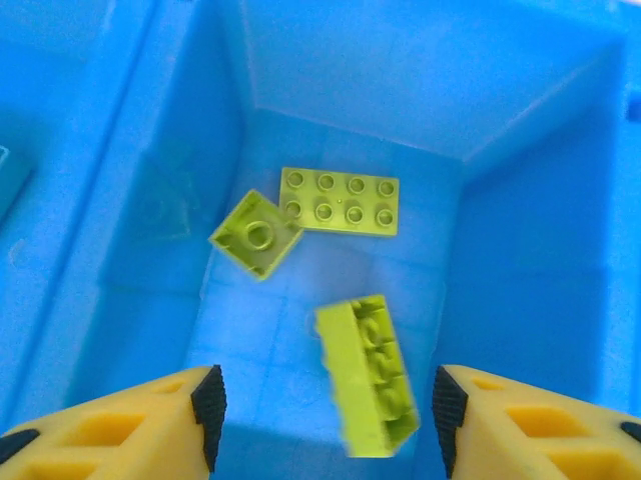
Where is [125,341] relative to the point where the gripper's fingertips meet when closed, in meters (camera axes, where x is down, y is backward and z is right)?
(-0.003, -0.028, -0.062)

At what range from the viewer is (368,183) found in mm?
209

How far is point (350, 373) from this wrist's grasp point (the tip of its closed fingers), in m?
0.076

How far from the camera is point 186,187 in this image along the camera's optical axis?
14.5cm

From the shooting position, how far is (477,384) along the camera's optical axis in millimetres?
79

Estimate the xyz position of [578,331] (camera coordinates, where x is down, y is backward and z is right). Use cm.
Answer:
(2.7, -11.4, 7.6)

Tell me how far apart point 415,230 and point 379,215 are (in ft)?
0.089

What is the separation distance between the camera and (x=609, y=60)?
12.9 centimetres

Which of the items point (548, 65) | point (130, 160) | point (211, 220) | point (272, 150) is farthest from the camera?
point (272, 150)

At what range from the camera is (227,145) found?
18.4 cm

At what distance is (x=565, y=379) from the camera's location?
0.115 meters

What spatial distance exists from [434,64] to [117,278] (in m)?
0.139

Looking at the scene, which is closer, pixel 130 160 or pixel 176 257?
pixel 130 160

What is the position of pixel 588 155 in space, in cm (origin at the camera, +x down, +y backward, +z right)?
(-2.7, -12.7, 8.7)

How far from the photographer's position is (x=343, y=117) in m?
0.207

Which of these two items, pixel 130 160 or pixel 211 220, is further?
pixel 211 220

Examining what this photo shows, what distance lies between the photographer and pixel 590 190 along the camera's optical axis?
123mm

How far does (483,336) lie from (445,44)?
0.117 metres

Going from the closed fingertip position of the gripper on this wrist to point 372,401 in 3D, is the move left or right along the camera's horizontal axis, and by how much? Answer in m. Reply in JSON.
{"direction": "right", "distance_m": 0.019}

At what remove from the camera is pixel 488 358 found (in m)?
0.156

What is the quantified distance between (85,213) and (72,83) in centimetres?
15.5

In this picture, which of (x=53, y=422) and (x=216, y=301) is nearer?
(x=53, y=422)

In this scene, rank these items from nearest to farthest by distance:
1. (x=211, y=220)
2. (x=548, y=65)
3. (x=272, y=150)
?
(x=548, y=65), (x=211, y=220), (x=272, y=150)

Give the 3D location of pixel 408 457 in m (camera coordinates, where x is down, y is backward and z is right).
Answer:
(0.111, -0.198, 0.044)

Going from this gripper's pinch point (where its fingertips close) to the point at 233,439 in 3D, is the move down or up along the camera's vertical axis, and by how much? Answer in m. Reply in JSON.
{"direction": "down", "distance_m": 0.064}

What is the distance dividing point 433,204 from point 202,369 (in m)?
0.168

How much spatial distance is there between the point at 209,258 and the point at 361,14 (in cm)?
13.0
